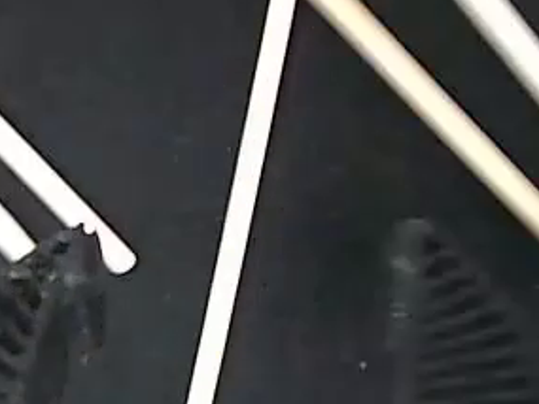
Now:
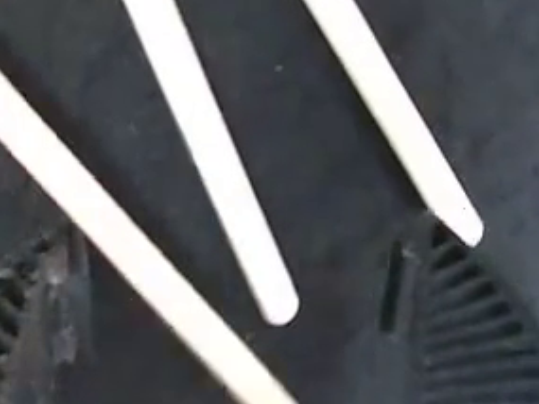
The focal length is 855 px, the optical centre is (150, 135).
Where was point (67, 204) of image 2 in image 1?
[411, 83]
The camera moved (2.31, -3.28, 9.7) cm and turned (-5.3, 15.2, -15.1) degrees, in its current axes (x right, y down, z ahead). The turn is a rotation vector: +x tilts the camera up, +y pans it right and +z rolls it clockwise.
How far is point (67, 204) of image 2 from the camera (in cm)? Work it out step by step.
Same point in image 1: (411, 83)
Lens distortion: small
Without the rotation = (411, 83) rotated by (5.3, -15.2, 15.1) degrees = (194, 46)
Parallax in y = 46 − 204 = -158 px
Pixels from centre = 46 − 135 = -89 px
Depth = (focal length × move down − pixels from centre × move ahead) ÷ parallax = (855 × (-3.28) − (-89) × 9.7) ÷ (-158) = (-2804.4 − (-863.3)) ÷ (-158) = -1941.1 ÷ (-158) = 12.3 cm
